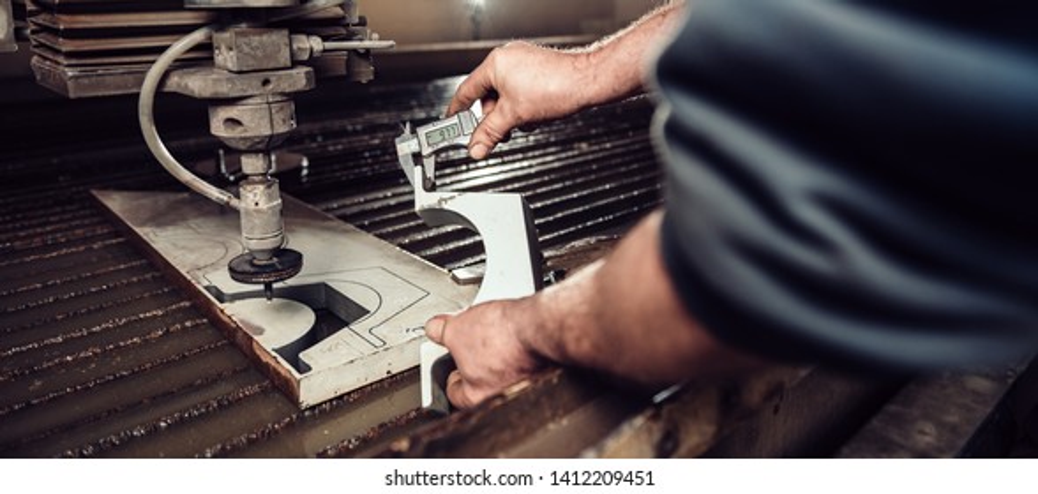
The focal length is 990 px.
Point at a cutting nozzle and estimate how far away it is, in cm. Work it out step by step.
Position in the image: (265, 269)
Endpoints: (230, 272), (300, 265)
Size in pixels = sqrt((300 - 230)**2 + (272 - 265)**2) = 70 px
True size ~ 7.5 cm
Distance from the camera = focal length * true size / size in pixels = 990 * 7.5 / 70 = 106.1 cm
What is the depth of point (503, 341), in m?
0.86
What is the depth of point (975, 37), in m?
0.55
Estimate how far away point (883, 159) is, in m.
0.57
